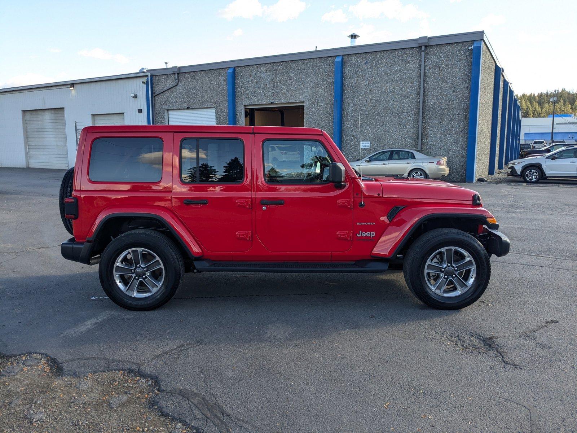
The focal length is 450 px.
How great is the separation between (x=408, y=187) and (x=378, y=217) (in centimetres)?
46

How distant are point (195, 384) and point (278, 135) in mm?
2640

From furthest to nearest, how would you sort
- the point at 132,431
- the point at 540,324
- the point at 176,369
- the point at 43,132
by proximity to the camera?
the point at 43,132, the point at 540,324, the point at 176,369, the point at 132,431

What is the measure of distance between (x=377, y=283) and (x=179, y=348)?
2.74 meters

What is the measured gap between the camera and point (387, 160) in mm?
17375

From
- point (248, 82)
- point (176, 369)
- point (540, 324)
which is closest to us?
point (176, 369)

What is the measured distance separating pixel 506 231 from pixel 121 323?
24.4 feet

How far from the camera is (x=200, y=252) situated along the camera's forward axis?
4773 mm

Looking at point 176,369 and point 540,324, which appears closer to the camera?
point 176,369

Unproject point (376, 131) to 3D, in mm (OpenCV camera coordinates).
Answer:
(4004, -3856, 20453)

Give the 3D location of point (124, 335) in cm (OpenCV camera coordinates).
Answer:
(-150, 109, 414)

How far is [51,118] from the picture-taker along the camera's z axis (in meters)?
28.6

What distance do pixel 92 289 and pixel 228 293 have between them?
1701 mm

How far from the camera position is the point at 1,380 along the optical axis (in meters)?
3.33

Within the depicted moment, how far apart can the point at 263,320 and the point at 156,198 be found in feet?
5.50

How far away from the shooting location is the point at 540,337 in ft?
13.1

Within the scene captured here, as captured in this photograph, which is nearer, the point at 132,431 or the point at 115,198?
the point at 132,431

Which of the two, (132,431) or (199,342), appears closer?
(132,431)

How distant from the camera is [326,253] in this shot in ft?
15.6

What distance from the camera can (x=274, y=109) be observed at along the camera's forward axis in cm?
2578

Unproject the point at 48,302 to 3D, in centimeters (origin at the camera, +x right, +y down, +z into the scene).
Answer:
(-269, 96, 505)

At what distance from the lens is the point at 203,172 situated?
4777 millimetres

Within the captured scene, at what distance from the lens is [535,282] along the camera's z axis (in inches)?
222
